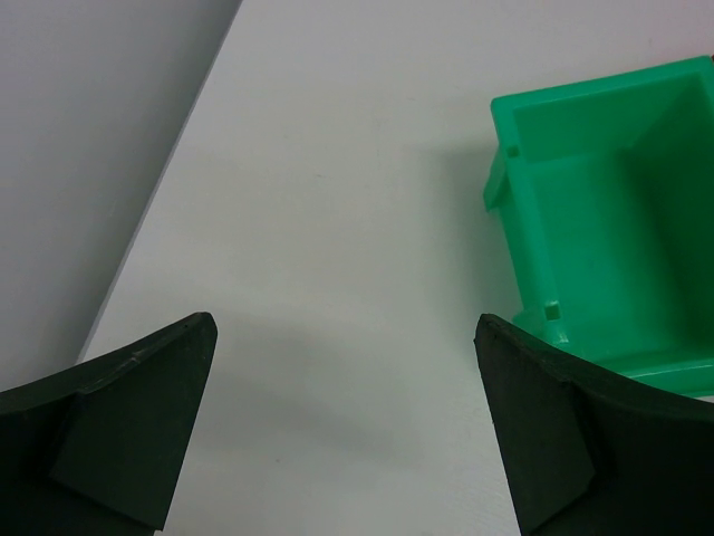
Camera-to-surface at (143, 247) range? Give it in millimeters.
337
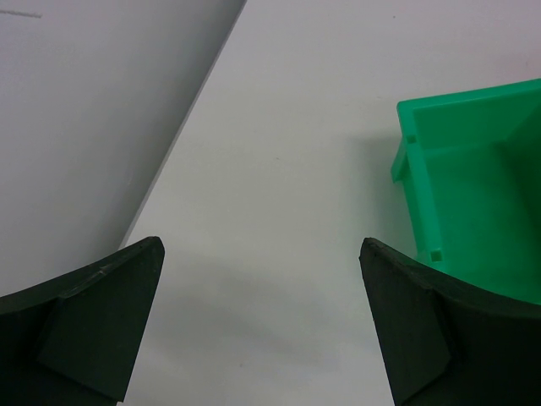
Camera-to-surface at (46, 297) range? Give it in millimeters.
79
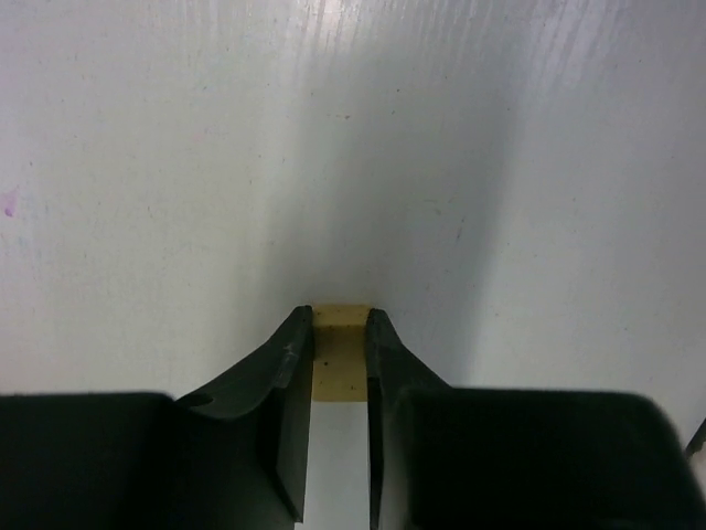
Camera-to-surface at (450, 309) range? Give it in millimeters.
153
